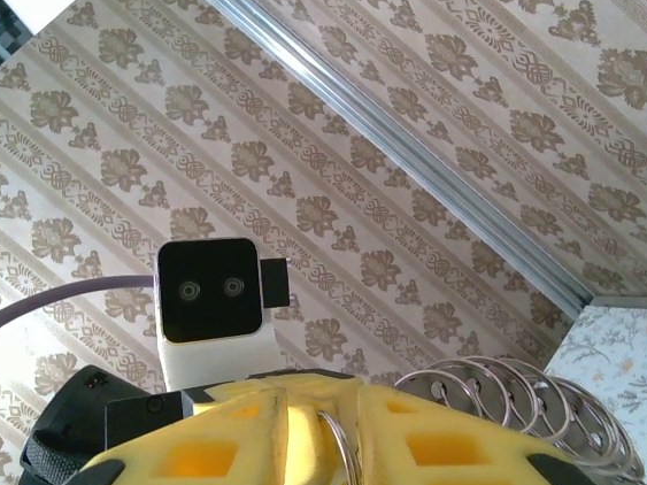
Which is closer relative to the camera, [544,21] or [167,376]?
[167,376]

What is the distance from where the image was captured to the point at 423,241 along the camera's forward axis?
0.754 m

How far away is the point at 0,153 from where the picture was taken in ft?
2.114

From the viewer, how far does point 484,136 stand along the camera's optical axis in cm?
61.2

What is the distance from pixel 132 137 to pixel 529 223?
63.7cm

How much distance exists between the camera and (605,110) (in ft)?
1.486

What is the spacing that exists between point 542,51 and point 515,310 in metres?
0.464

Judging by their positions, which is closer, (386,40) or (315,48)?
(386,40)

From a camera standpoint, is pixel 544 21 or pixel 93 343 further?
pixel 93 343

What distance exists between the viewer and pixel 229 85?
719 mm

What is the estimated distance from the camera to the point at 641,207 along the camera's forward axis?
528 millimetres

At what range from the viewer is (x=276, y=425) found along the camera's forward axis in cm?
7.6

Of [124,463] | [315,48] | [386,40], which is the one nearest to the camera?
[124,463]

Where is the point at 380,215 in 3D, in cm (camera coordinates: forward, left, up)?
(74.5, -9.5, 4.5)

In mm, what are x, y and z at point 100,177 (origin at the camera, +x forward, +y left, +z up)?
(670, 338, 99)

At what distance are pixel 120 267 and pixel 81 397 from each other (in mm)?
486

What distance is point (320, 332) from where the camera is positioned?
71.0 centimetres

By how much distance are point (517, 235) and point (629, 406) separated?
0.302 m

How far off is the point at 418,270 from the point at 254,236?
0.904 feet

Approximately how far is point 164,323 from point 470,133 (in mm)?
560

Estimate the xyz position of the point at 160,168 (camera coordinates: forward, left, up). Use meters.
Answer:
(0.688, 0.253, 0.115)

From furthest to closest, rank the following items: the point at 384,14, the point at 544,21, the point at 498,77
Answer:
the point at 384,14, the point at 498,77, the point at 544,21

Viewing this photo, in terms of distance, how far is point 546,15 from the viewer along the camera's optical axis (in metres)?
0.409
